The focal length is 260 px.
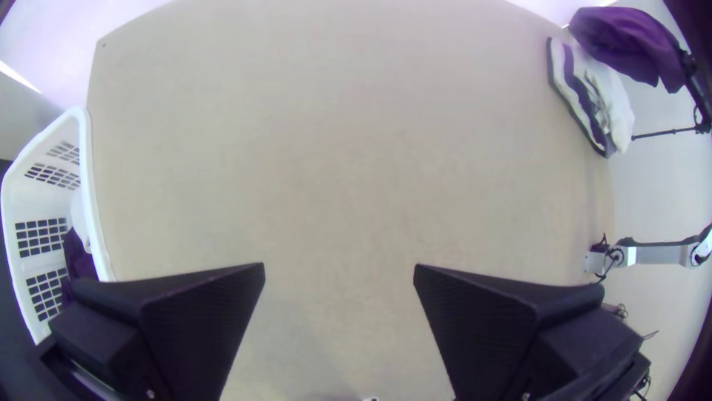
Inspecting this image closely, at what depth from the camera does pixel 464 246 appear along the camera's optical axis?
0.32 m

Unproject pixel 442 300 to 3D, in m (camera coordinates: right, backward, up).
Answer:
(0.038, -0.084, -0.035)

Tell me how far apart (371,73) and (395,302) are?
292 mm

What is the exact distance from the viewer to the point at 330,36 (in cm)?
28.6

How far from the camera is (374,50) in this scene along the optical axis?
0.975ft

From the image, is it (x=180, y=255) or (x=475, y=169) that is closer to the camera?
(x=180, y=255)

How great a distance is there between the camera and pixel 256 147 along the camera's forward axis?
0.27 meters

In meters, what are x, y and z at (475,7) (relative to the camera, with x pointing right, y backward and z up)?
(0.274, -0.341, 0.395)

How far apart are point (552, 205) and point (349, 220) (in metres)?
0.41

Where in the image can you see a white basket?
(49, 199)

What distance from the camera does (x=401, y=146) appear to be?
0.989 ft

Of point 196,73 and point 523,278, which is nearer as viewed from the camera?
point 196,73

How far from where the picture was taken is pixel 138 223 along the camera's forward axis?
0.787ft

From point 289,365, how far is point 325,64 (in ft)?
1.25

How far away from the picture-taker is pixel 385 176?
297 mm

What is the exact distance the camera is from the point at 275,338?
271 mm

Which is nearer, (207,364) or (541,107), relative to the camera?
(207,364)

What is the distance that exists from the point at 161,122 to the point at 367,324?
356mm
